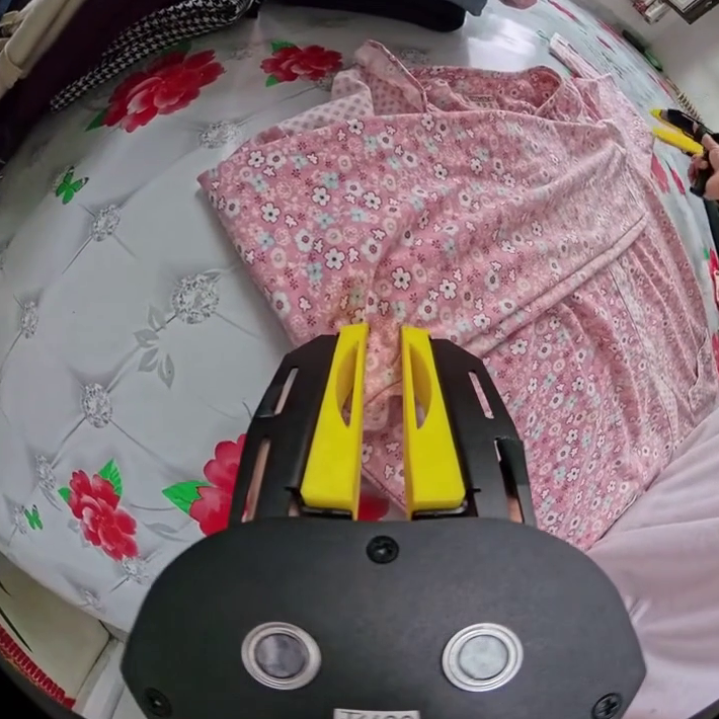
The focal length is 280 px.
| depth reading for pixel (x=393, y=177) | 17.3 centimetres |
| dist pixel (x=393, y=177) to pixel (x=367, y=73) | 11.6 centimetres |
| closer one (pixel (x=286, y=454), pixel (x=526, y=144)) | pixel (x=286, y=454) |
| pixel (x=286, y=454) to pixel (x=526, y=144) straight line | 30.2 centimetres |
